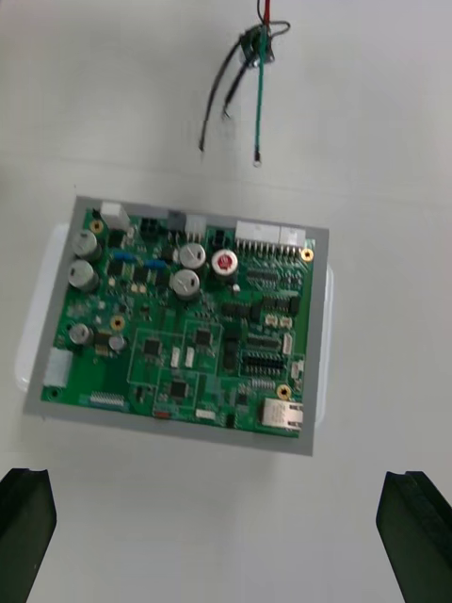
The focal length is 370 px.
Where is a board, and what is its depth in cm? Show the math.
Pixel: (244, 349)
Opposite edges: (64, 299), (306, 338)
Size in the image = √((306 - 64)² + (338 - 299)²) = 245 px
Actual size ≈ 17.3 cm
Distance from the camera = focal length × actual size / size in the image = 370 × 17.3 / 245 = 26.1 cm
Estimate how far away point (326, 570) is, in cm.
34.5
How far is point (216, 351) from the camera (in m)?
0.25
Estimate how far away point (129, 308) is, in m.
0.26
